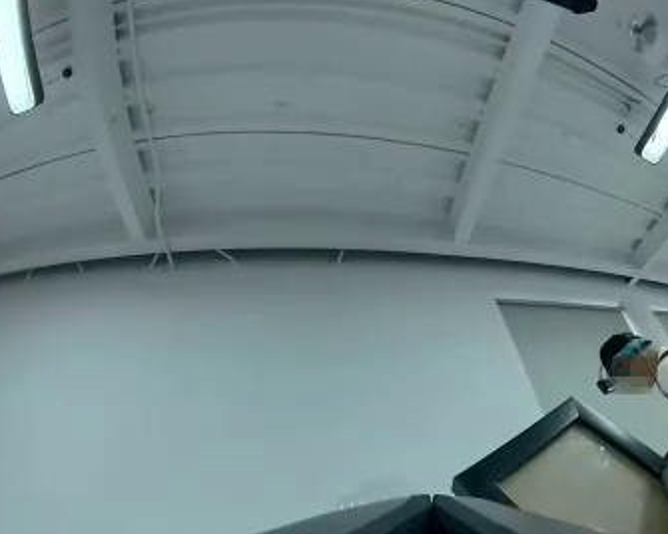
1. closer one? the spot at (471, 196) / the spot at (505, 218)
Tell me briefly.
The spot at (471, 196).
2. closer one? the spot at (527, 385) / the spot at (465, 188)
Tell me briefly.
The spot at (527, 385).
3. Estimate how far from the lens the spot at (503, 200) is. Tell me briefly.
1.80 m from the camera.
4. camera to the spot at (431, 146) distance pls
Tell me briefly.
Roughly 1.65 m from the viewpoint.
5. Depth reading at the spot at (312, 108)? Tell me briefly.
Its depth is about 1.57 m.
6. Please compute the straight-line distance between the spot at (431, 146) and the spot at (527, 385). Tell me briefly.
1.44 m or so.
